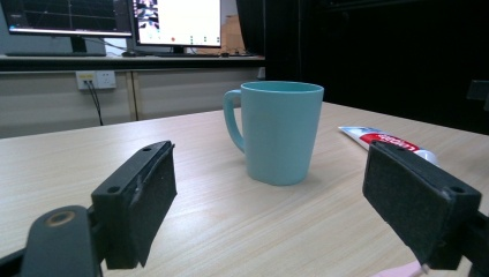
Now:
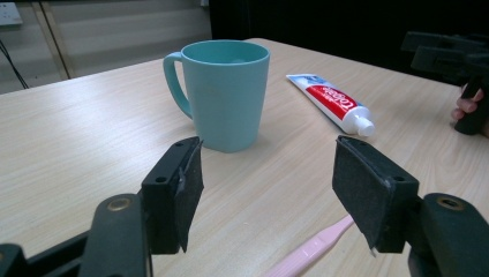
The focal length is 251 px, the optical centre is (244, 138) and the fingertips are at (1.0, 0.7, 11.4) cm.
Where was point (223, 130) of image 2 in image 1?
[272, 160]
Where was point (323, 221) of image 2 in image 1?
[385, 262]
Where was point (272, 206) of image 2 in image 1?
[323, 238]
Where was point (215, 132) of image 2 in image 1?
[264, 162]
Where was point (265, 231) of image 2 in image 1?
[315, 262]
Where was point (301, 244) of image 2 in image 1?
out of view
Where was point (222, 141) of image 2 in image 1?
[270, 172]
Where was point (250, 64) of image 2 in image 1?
[305, 93]
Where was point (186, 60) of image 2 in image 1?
[244, 90]
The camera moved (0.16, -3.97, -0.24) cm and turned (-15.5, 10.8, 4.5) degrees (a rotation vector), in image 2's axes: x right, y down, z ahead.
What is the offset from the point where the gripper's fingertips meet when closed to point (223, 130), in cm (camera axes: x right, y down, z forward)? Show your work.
Match in image 1: (272, 160)
Lens distortion: small
Corrected for the turn = (272, 160) rotated by (15.5, -10.8, -4.5) degrees = (223, 91)
Disparity in y = 91 − 130 = -39 px
Pixels from centre = 91 − 138 = -47 px
Depth = (focal length × move down − pixels from centre × move ahead) / disparity = (251 × (-3.97) − (-47) × (-0.24)) / (-39) = (-996.47 − 11.28) / (-39) = -1007.75 / (-39) = 25.8 cm
Right of the camera = (x − centre x) × depth / focal length = (223 − 244) × 25.8 / 251 = -2.2 cm
Down from the camera = (y − centre y) × depth / focal length = (130 − 138) × 25.8 / 251 = -0.8 cm
From the fingertips = (right, down, depth) − fingertips = (-2.2, -0.8, 25.8) − (1.0, 0.7, 11.4) = (-3.2, -1.5, 14.4) cm
Between the fingers? no
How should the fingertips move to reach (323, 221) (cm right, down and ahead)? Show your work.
Match in image 1: (385, 262)
Lens distortion: small
Corrected for the turn = (385, 262) rotated by (15.5, -10.8, -4.5) degrees = (325, 172)
Disparity in y = 172 − 221 = -49 px
Pixels from centre = 172 − 138 = 34 px
Depth = (focal length × move down − pixels from centre × move ahead) / disparity = (251 × (-3.97) − 34 × (-0.24)) / (-49) = (-996.47 − (-8.16)) / (-49) = -988.31 / (-49) = 20.2 cm
Right of the camera = (x − centre x) × depth / focal length = (323 − 244) × 20.2 / 251 = 6.4 cm
Down from the camera = (y − centre y) × depth / focal length = (221 − 138) × 20.2 / 251 = 6.7 cm
From the fingertips = (right, down, depth) − fingertips = (6.4, 6.7, 20.2) − (1.0, 0.7, 11.4) = (5.4, 6.0, 8.8) cm
Between the fingers? no
